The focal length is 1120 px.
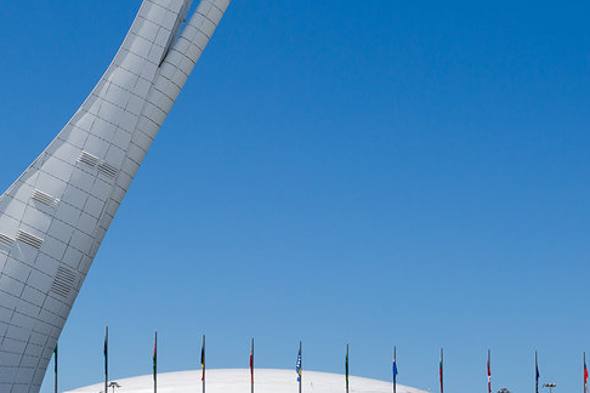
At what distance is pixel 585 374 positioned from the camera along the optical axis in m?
54.0

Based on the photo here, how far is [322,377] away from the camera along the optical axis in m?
78.7

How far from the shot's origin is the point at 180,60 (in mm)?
31700

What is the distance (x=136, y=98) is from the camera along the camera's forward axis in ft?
102

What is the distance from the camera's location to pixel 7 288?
1204 inches

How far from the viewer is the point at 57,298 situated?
103 ft

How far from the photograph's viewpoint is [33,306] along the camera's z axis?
102 ft

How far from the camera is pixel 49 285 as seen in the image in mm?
31019

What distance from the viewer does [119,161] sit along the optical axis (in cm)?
3119
